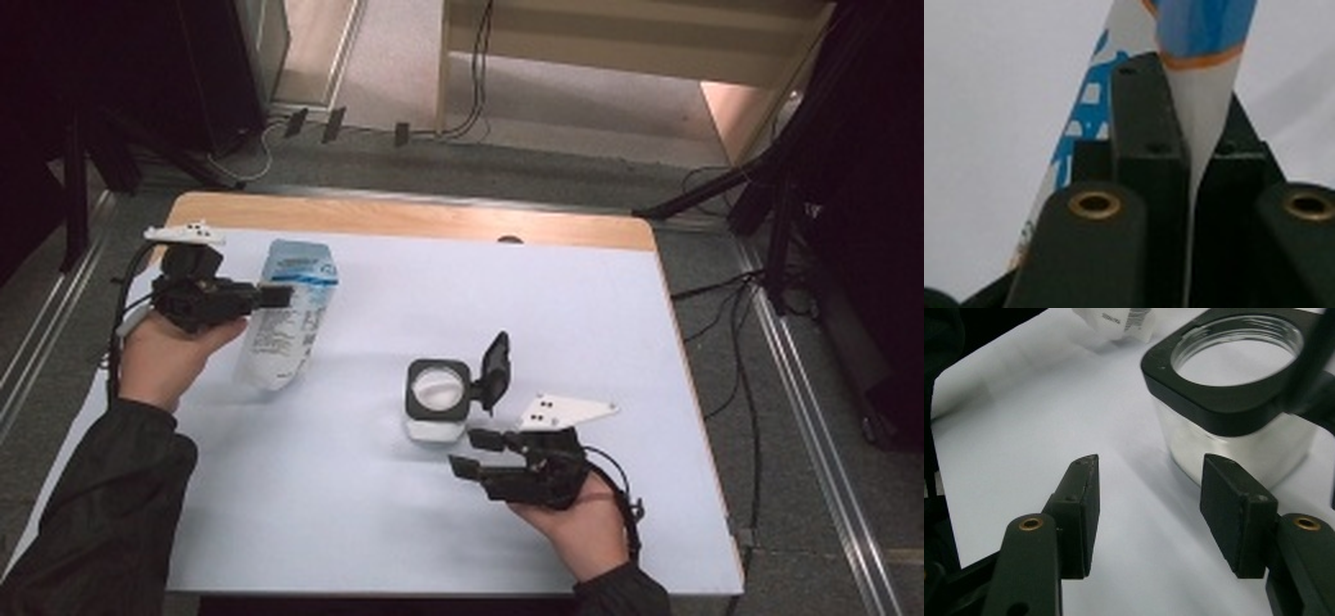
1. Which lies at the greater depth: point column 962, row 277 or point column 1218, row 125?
point column 962, row 277
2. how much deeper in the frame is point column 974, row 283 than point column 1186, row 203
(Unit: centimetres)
roughly 12.8 cm
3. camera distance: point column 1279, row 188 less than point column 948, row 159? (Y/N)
Y
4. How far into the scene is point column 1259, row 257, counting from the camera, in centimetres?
roughly 7.7 cm
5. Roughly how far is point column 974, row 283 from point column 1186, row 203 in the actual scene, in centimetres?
roughly 14.6 cm
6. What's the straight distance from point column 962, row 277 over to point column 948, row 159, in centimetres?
roughly 4.5 cm
